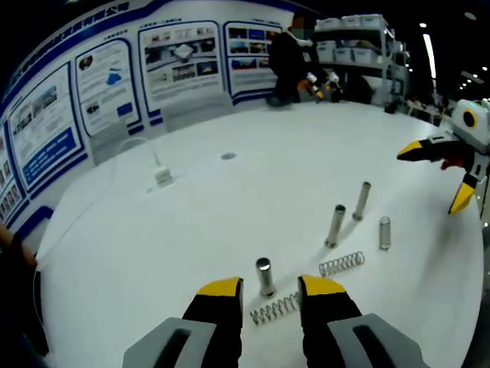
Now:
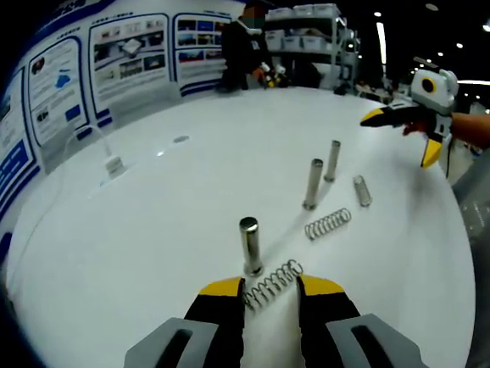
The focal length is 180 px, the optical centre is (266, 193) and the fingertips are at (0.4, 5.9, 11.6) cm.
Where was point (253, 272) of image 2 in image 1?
[267, 295]
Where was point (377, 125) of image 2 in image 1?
[414, 159]
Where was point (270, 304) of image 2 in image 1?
[279, 318]
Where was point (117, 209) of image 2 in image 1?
[162, 218]
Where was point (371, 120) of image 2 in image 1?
[408, 154]
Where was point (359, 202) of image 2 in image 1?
[379, 244]
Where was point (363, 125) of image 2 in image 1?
[399, 159]
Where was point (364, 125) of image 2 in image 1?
[401, 158]
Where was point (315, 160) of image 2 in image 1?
[339, 206]
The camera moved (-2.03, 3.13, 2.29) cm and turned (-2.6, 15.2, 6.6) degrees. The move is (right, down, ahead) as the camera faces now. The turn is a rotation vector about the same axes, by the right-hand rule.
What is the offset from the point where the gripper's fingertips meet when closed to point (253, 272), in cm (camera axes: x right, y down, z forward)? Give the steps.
Same point in image 1: (267, 295)
Lens distortion: too large to triangulate
Depth ≈ 13.3 cm
Right of the camera ≈ -1.0 cm
Down from the camera ≈ 6.3 cm
Offset = (right, down, depth) - fingertips = (-1.0, 6.3, 13.3) - (0.4, 5.9, 11.6) = (-1.4, 0.4, 1.7) cm
Between the fingers? no
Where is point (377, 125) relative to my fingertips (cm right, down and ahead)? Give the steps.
Same point in image 1: (414, 159)
Lens distortion: too large to triangulate
Depth ≈ 23.0 cm
Right of the camera ≈ 17.4 cm
Down from the camera ≈ -10.8 cm
Offset = (right, down, depth) - fingertips = (17.4, -10.8, 23.0) - (0.4, 5.9, 11.6) = (17.0, -16.7, 11.4) cm
Between the fingers? no
